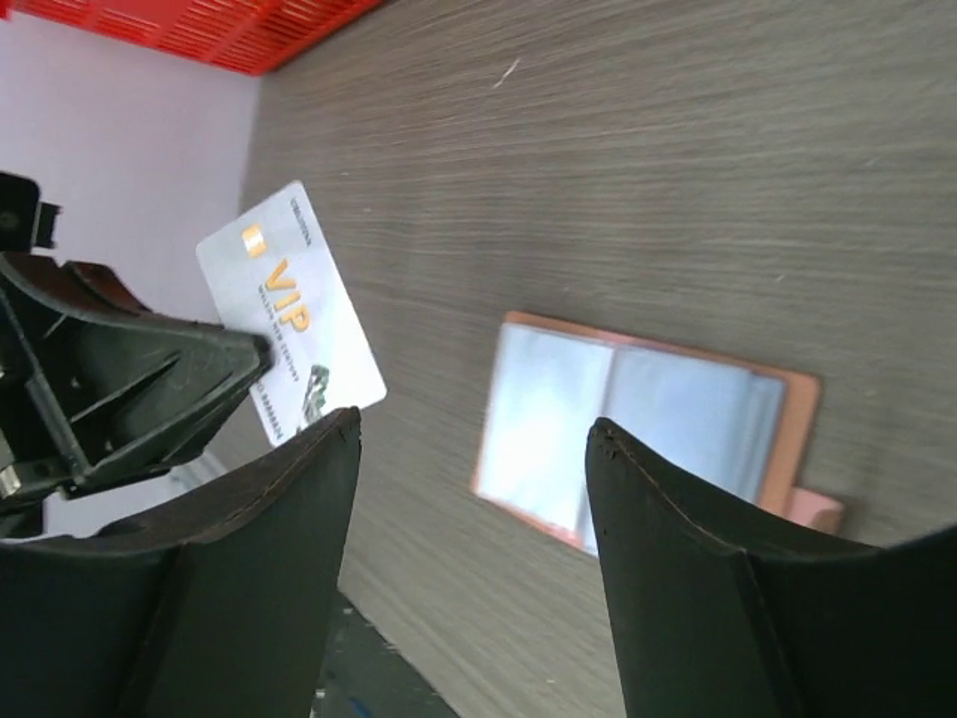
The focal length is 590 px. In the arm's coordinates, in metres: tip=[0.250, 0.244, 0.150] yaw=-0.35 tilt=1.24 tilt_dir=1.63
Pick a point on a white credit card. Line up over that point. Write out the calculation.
White credit card: pixel (266, 265)
Spot straight below the gripper: (709, 442)
Gap right in the image ≈ -0.091 m
Gap up in the image ≈ 0.063 m
Image right, in the arm's axes = (cos(yaw), sin(yaw)) = (cos(-0.35), sin(-0.35)) = (0.939, -0.343)
Image up, in the arm's axes = (-sin(yaw), cos(yaw)) = (0.343, 0.939)
Move = gap right × image right + gap up × image up = -0.091 × (0.939, -0.343) + 0.063 × (0.343, 0.939) = (-0.064, 0.090) m
Target = tip + move = (0.250, 0.244) + (-0.064, 0.090) = (0.186, 0.334) m
Length of the move = √((-0.064)² + 0.090²) = 0.110 m
Lined up already (within 0.02 m)? 0.110 ≥ 0.02, so no
